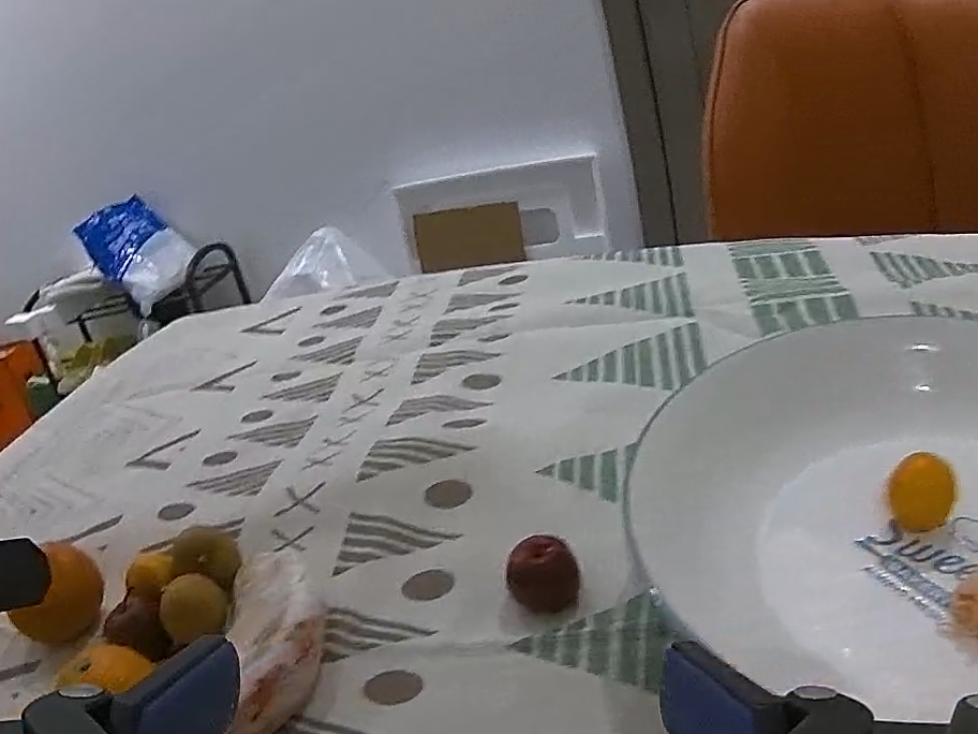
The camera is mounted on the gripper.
Prompt: Q: distance between the small orange fruit at column 922, row 488 and the white plate at column 724, row 437 (centimetres)? A rough figure will do. Spell it out.
Response: Seven centimetres

Prompt: Who's farther from the camera here, the small orange fruit at column 922, row 488 or the white plate at column 724, row 437?
Response: The white plate

Prompt: Give the depth of the small red fruit at column 542, row 571 relative to the camera. I need it in centimetres. A rough figure will do. Spell it out.
Response: Twenty-five centimetres

